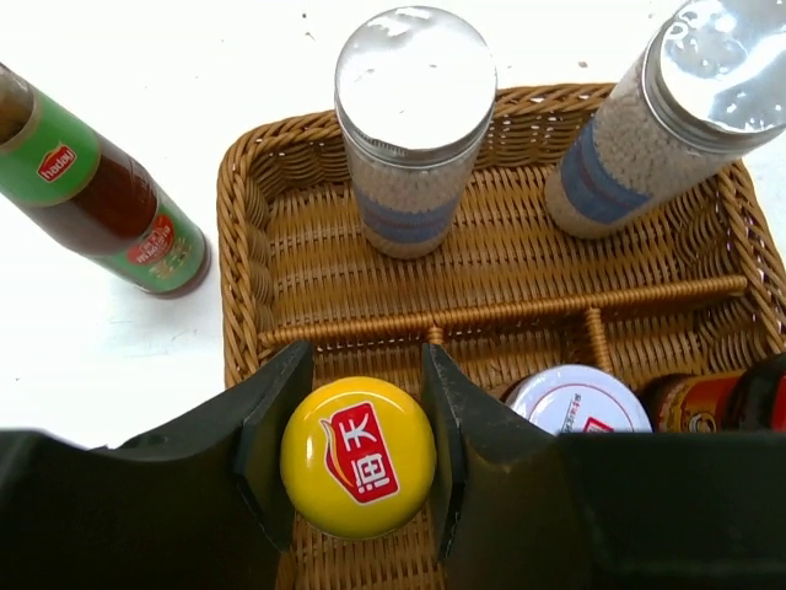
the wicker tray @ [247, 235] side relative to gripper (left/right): left
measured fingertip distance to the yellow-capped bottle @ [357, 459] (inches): 2.1
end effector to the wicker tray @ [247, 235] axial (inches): 4.4
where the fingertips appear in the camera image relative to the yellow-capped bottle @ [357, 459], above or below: above
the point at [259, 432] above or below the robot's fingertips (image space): below
